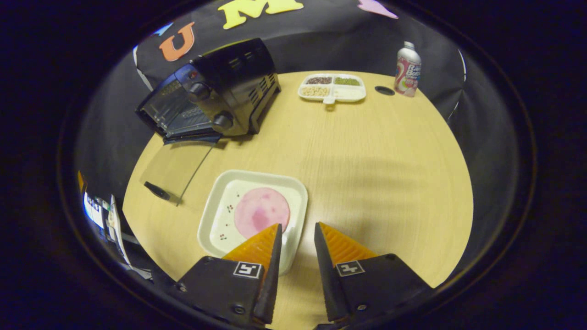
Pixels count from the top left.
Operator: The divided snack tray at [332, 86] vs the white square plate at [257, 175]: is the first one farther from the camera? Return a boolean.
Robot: True
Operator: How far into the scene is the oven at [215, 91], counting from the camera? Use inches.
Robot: 6.2 inches.
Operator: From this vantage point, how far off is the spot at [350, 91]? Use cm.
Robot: 27.3 centimeters.
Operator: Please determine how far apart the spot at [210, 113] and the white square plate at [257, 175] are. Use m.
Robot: 0.142 meters.
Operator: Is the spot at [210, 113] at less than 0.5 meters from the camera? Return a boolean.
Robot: True
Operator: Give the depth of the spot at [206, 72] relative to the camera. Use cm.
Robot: 12.8 centimeters.
